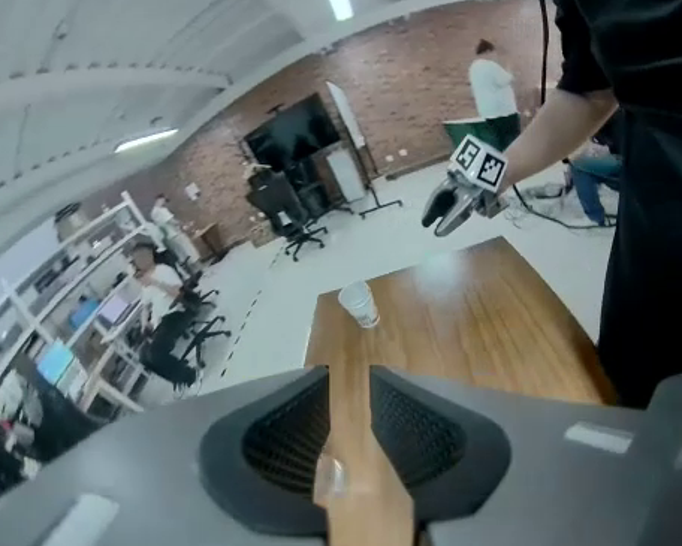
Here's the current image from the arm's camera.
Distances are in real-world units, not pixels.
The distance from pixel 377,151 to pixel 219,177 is 3.02 metres.
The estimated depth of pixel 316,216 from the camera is 3.53 metres.
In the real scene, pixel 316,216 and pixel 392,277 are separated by 3.10 metres, point to point.
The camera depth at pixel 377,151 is 3.41 metres.
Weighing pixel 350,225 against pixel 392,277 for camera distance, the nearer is pixel 392,277.
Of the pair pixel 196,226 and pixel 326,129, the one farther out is pixel 196,226.
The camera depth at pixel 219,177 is 3.84 metres.
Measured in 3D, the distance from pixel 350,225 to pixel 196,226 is 3.74 metres.
